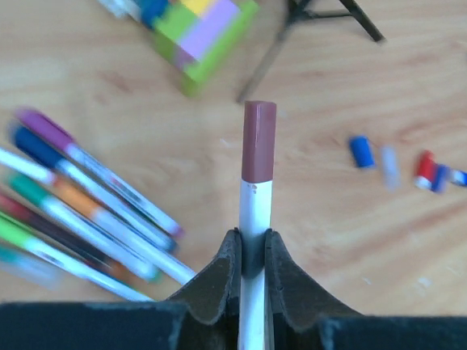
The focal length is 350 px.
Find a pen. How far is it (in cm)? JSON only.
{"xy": [29, 116], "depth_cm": 24.5}
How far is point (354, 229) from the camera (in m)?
0.333
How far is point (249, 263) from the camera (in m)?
0.105
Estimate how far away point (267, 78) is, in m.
0.328
